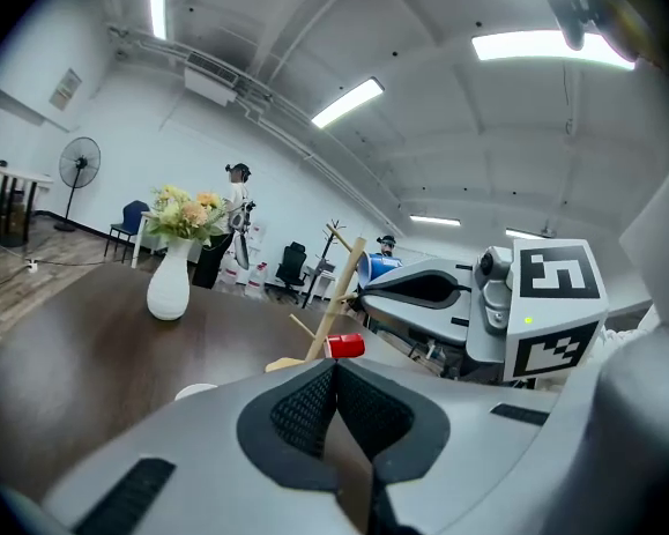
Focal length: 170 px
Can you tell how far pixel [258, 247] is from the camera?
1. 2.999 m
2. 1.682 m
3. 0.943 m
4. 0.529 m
1. 2.999 m
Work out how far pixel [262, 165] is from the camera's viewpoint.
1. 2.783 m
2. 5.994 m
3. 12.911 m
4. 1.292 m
1. 2.783 m
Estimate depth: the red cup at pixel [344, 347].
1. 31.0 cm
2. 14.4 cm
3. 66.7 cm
1. 31.0 cm
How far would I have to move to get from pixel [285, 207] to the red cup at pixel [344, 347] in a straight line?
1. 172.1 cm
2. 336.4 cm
2. 336.4 cm
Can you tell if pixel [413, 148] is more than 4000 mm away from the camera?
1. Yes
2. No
2. No
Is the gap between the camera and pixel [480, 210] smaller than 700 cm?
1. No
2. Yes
2. Yes
